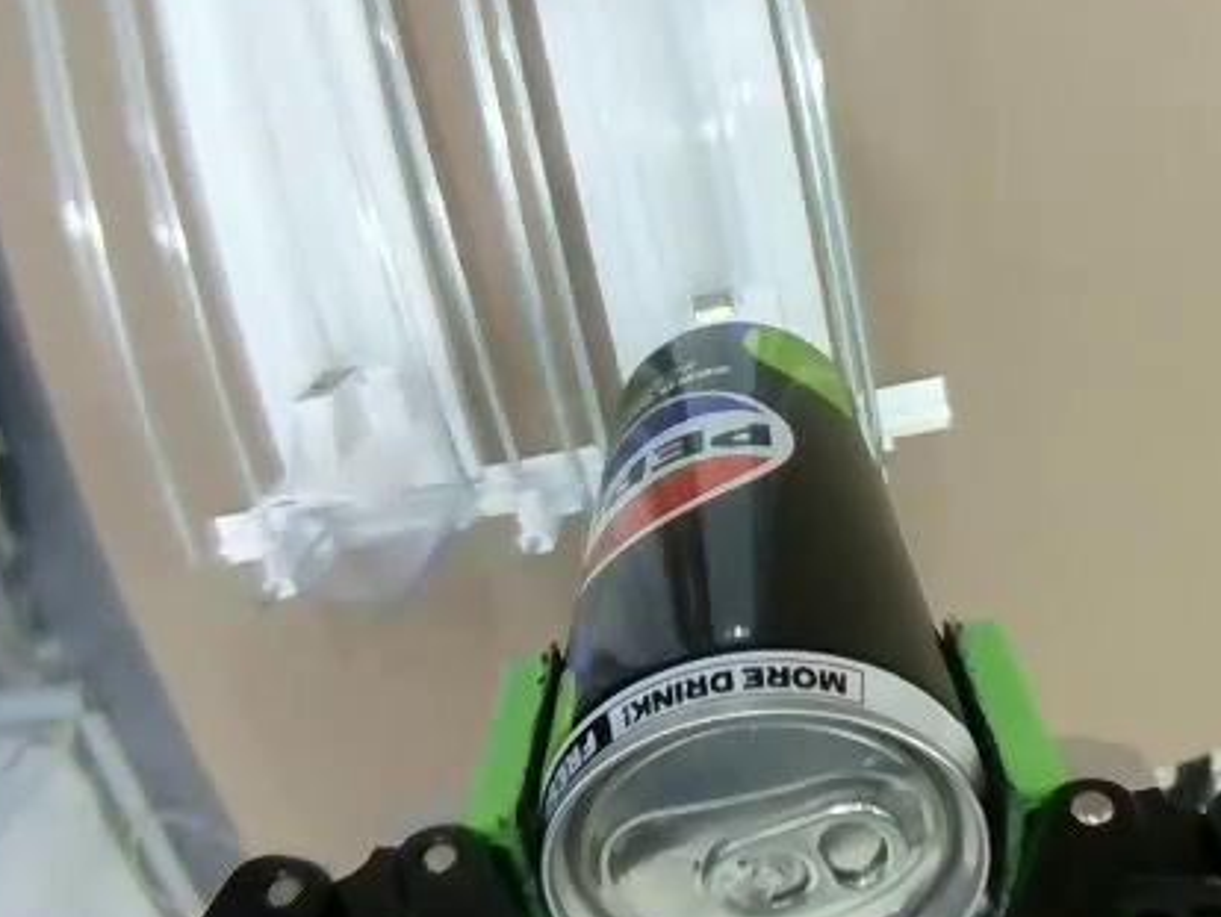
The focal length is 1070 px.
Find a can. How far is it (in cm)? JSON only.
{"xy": [756, 641], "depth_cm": 11.2}
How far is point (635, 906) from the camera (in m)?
0.109
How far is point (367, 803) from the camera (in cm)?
37.8
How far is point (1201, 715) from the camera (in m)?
0.377
